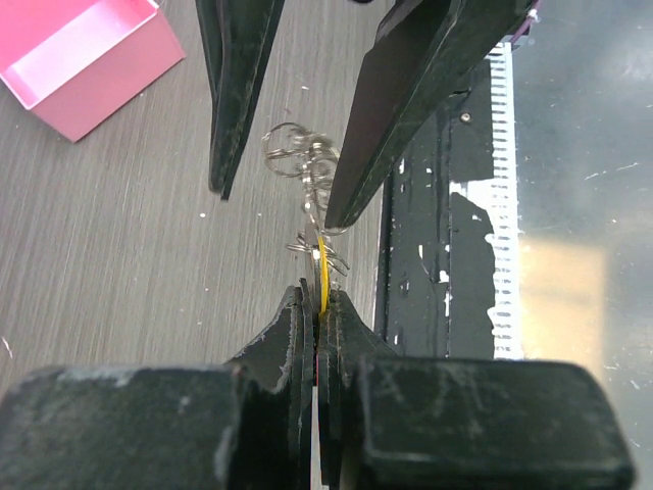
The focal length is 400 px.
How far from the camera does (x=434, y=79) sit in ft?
0.332

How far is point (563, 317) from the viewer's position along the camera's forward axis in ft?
1.254

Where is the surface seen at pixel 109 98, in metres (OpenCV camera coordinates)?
(-0.242, -0.166, 0.442)

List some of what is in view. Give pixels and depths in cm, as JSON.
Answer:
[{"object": "yellow-headed key", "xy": [323, 279], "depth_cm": 11.7}]

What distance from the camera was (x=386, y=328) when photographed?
39.3cm

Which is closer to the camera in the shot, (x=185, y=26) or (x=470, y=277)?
(x=470, y=277)

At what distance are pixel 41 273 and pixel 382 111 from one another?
17.75 inches

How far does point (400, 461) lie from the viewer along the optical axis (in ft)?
0.097

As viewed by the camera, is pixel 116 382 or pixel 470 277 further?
pixel 470 277

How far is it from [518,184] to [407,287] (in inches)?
6.32

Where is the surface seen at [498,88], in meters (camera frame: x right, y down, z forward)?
(0.190, -0.177, 0.443)

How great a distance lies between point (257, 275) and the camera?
410 millimetres

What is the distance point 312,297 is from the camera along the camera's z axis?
123 millimetres

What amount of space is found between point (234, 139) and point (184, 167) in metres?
0.368

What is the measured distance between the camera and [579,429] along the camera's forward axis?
3.1 cm

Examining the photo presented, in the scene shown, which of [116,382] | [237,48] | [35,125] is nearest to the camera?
[116,382]

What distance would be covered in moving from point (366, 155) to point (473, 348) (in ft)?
1.042

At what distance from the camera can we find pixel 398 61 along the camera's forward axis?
110 millimetres
